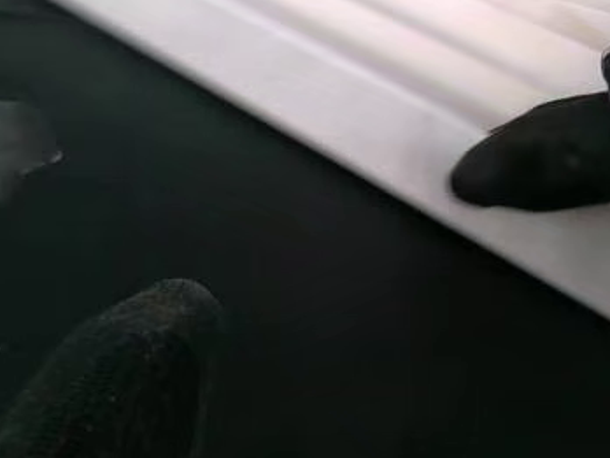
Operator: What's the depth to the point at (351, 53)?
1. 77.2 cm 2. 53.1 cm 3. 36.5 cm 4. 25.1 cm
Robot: 4
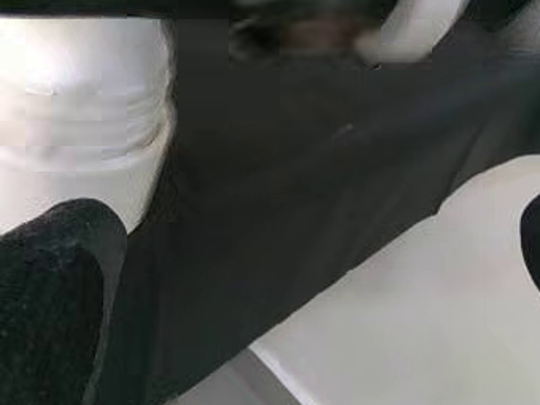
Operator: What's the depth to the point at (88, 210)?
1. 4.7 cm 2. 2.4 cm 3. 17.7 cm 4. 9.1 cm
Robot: 4
